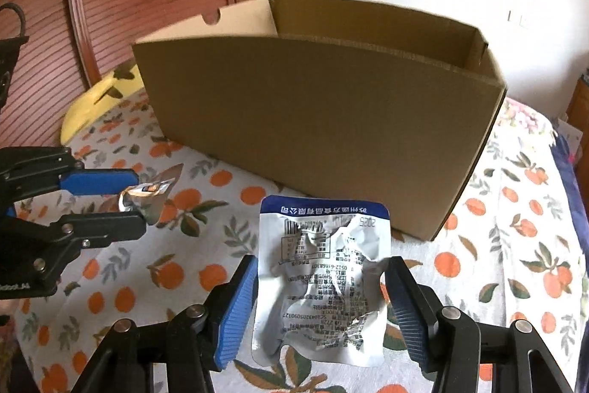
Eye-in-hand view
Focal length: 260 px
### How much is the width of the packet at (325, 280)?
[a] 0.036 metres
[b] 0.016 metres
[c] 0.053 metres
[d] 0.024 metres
c

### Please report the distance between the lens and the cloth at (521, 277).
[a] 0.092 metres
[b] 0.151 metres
b

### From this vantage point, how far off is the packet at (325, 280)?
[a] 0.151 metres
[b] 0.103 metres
b

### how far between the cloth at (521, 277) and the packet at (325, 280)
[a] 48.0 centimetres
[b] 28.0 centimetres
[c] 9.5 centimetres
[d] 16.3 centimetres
d

